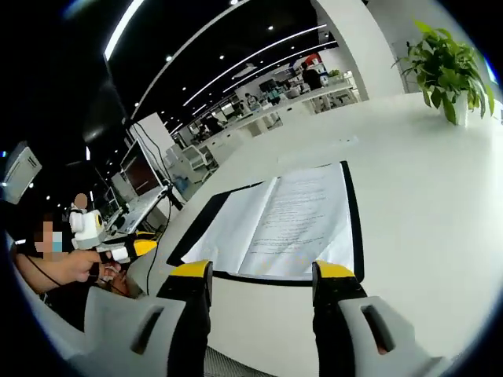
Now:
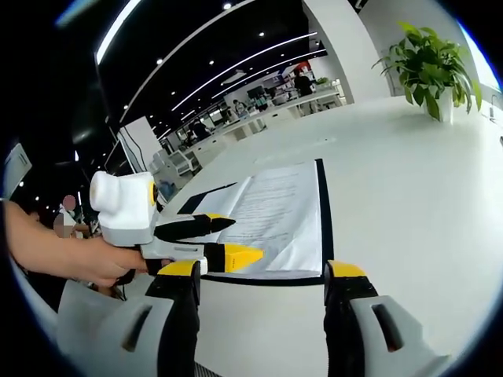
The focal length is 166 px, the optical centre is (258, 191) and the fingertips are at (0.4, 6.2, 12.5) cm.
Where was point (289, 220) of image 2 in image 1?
[322, 224]
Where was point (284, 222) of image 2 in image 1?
[317, 226]
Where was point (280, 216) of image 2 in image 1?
[313, 220]
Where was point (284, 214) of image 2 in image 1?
[316, 218]
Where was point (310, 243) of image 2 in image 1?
[344, 247]
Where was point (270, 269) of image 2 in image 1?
[309, 272]
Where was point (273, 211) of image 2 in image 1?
[305, 215]
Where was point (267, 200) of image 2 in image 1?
[298, 203]
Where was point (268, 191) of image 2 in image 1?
[297, 194]
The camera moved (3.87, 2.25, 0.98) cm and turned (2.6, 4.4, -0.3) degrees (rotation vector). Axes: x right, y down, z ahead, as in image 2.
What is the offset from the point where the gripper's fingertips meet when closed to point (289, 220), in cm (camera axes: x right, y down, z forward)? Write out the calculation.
Match in image 1: (322, 224)
Lens distortion: too large to triangulate
Depth by eye: about 25.3 cm
Right of the camera: about 4.9 cm
Down from the camera: about 4.4 cm
From the fingertips = (right, down, depth) - fingertips = (4.9, 4.4, 25.3) - (0.4, 6.2, 12.5) = (4.5, -1.8, 12.8) cm
Would the fingertips close on that exact spot? no
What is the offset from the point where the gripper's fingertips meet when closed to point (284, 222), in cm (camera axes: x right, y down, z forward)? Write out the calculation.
Match in image 1: (317, 226)
Lens distortion: too large to triangulate
Depth by eye: about 25.6 cm
Right of the camera = (x - centre x) * depth / focal length = (284 - 258) * 25.6 / 166 = 4.0 cm
Down from the camera = (y - centre y) * depth / focal length = (222 - 191) * 25.6 / 166 = 4.8 cm
From the fingertips = (right, down, depth) - fingertips = (4.0, 4.8, 25.6) - (0.4, 6.2, 12.5) = (3.6, -1.4, 13.1) cm
Would the fingertips close on that exact spot? no
